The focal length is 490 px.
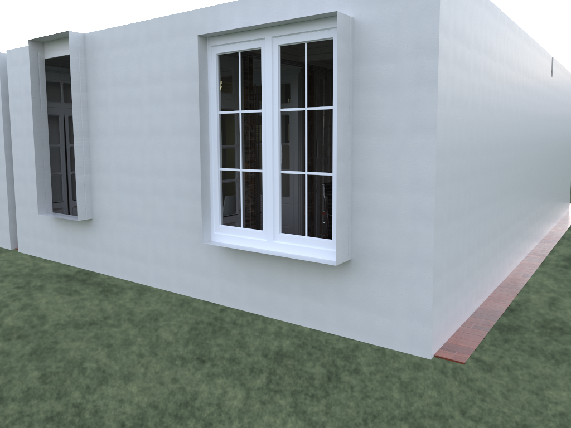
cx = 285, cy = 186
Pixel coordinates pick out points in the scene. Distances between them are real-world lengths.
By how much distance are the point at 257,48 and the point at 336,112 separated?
102cm

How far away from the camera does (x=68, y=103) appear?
7709 millimetres

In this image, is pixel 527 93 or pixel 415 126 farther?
pixel 527 93

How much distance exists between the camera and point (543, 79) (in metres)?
7.43

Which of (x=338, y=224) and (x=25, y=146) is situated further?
(x=25, y=146)

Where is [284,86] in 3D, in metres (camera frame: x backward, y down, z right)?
(-7.93, -1.60, -0.01)

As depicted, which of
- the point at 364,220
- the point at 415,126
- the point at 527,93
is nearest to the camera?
the point at 415,126

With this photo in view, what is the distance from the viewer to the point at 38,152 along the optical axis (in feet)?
21.9

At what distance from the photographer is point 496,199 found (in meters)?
5.35

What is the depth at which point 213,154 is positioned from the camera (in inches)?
190

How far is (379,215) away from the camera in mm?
3992

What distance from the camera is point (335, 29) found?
394 cm

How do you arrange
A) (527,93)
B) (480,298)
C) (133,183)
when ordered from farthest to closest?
(527,93) → (133,183) → (480,298)

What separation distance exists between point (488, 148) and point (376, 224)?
1.73 meters

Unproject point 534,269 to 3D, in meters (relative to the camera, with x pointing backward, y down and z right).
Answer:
(-6.35, 1.07, 3.20)

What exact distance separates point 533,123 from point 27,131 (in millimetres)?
7200

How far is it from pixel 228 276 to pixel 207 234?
0.50 meters

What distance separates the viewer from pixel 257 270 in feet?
15.7

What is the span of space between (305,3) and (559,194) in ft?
25.5

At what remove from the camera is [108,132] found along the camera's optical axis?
19.6ft

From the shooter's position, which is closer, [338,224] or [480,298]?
[338,224]

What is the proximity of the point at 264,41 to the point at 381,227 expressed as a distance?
6.29 feet

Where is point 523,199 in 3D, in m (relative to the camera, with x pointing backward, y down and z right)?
(-6.62, 0.18, 3.19)
